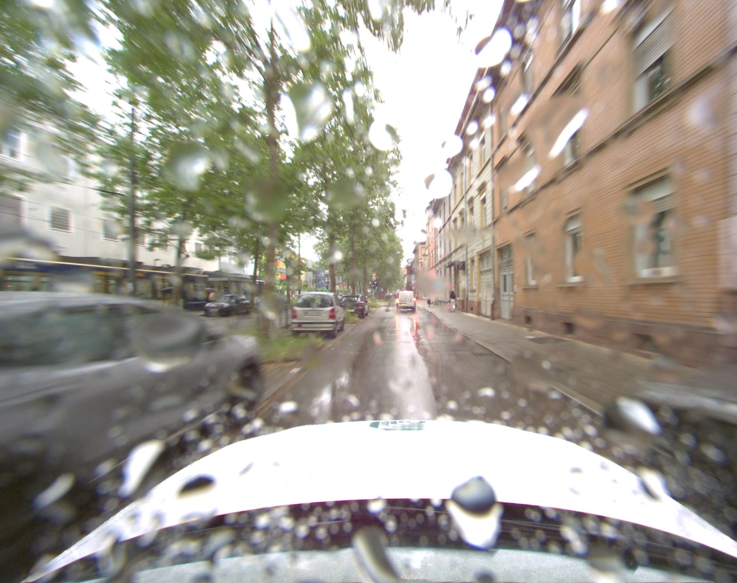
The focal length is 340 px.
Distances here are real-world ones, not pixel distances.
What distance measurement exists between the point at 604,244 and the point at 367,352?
20.5ft

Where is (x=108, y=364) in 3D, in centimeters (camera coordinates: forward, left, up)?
(245, 174, -48)

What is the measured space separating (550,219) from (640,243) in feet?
12.4

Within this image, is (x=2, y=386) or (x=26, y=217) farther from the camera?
(x=26, y=217)

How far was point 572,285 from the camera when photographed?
8996mm

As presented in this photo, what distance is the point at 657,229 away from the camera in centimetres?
666

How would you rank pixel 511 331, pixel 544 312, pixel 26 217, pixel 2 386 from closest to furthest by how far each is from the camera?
pixel 2 386
pixel 544 312
pixel 511 331
pixel 26 217

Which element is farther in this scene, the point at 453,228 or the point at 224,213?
the point at 453,228

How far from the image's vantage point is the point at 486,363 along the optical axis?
7.28m

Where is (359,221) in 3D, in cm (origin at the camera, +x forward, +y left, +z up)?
(1827, 36, 370)

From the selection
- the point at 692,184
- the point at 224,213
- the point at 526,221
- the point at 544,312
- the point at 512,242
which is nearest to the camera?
the point at 692,184

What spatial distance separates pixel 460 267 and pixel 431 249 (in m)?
23.4

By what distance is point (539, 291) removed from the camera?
1121cm

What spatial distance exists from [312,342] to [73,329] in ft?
22.8

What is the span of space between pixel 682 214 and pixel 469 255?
16690 millimetres

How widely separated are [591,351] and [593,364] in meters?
1.22

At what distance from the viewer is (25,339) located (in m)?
2.02

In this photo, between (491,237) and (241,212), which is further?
(491,237)

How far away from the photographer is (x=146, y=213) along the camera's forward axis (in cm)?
1779

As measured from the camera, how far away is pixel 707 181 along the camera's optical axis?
494cm

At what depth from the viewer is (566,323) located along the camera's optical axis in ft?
30.9

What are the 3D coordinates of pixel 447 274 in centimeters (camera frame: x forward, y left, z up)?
(3166, -758, 159)

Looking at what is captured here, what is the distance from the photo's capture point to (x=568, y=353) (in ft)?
24.0
